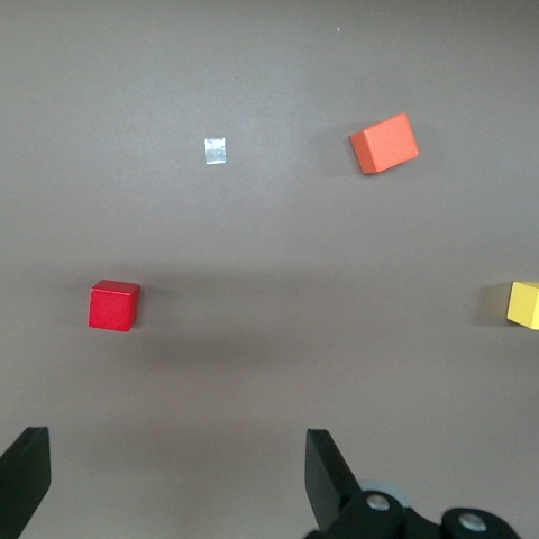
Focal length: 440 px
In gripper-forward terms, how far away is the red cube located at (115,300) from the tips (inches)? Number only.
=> 13.6
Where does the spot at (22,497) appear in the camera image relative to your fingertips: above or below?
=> below
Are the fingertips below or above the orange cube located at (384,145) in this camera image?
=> below
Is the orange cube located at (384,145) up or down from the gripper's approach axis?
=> up
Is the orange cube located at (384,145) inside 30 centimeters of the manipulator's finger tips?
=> no
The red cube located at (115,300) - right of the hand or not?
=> no
